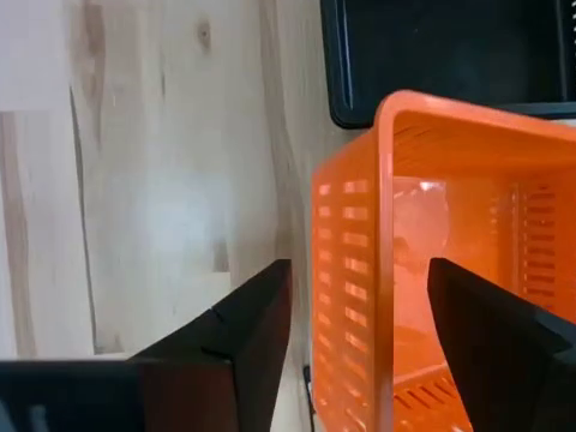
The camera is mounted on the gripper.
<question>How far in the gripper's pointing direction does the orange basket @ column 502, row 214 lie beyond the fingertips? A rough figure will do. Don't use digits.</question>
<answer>Eleven centimetres</answer>
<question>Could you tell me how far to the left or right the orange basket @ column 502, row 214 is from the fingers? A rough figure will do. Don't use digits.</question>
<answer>Right by eight centimetres</answer>
